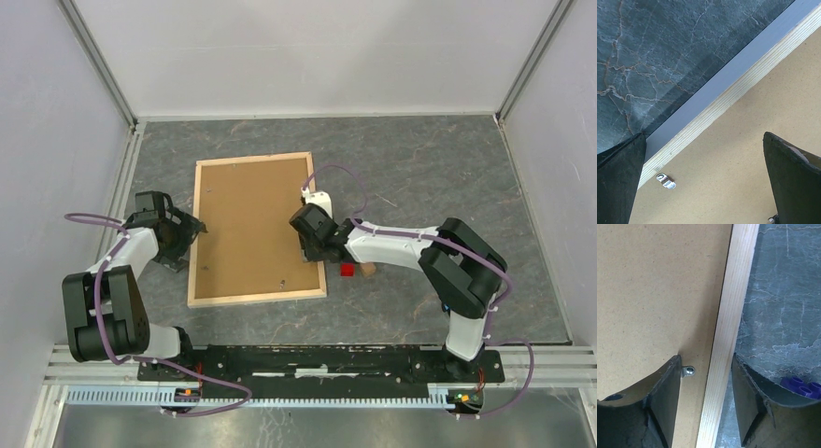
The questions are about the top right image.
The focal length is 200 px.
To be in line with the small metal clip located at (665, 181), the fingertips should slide 3.3 centimetres left.
